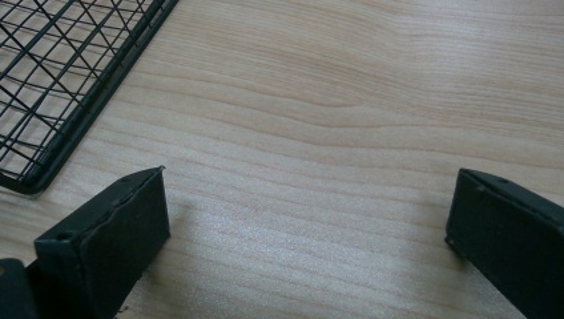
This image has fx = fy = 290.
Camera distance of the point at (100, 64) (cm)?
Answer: 12.8 centimetres
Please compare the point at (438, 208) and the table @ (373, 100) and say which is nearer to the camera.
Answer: the point at (438, 208)
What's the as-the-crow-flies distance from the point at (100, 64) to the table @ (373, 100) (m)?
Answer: 0.120 metres
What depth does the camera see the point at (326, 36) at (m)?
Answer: 0.136 metres
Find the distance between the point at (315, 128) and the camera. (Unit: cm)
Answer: 11.4 centimetres
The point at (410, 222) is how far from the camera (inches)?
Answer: 3.8 inches
